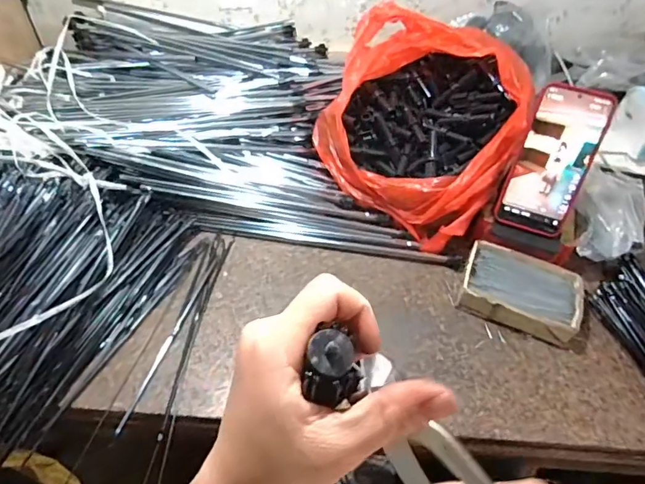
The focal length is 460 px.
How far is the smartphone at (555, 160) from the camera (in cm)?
52.2
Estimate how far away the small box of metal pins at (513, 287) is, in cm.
53.9
